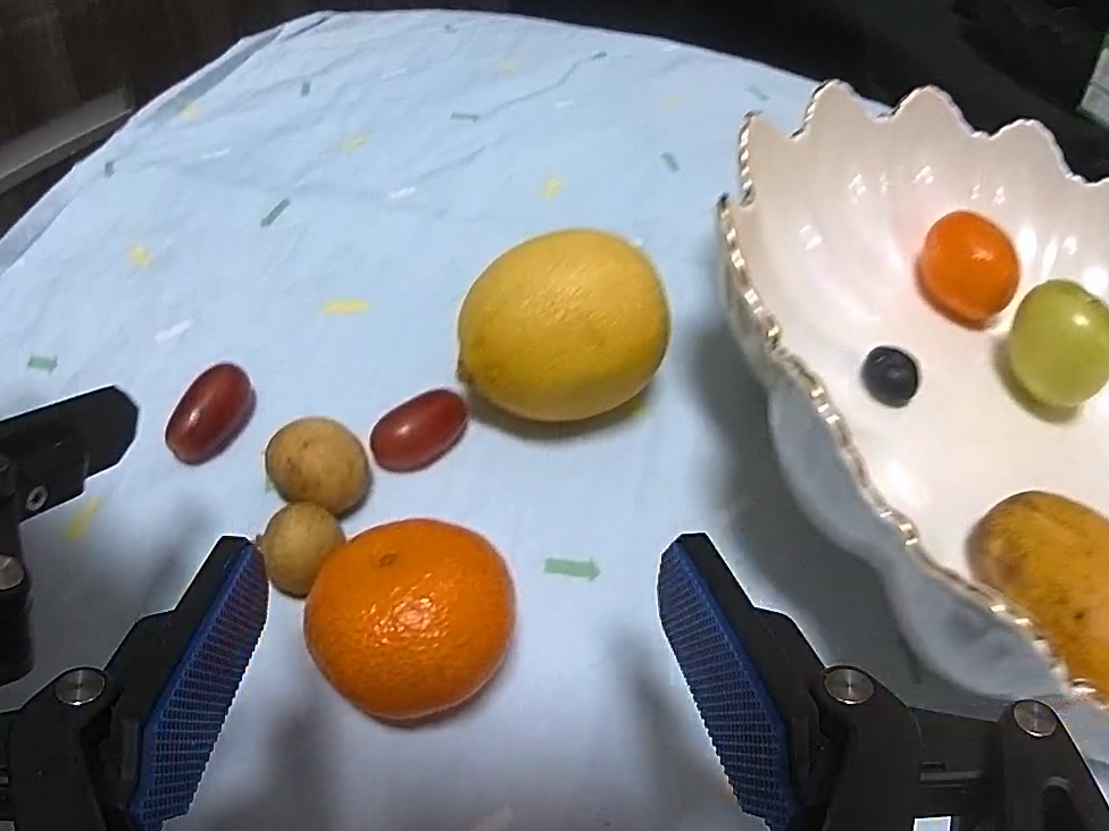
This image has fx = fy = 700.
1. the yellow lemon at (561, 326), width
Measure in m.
about 0.059 meters
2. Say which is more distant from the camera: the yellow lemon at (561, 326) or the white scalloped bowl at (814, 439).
the yellow lemon
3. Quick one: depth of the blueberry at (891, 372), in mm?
about 200 millimeters
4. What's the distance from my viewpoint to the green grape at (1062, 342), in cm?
about 17.7 centimeters
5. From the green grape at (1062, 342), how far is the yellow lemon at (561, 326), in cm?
about 18.4 centimeters
